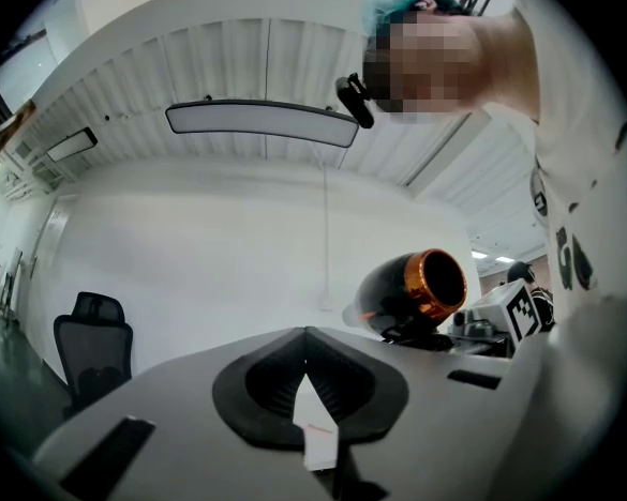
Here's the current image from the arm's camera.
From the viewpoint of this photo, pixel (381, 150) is 132.5 cm away.
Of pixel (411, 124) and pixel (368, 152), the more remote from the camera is pixel (368, 152).
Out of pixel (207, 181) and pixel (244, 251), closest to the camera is pixel (244, 251).
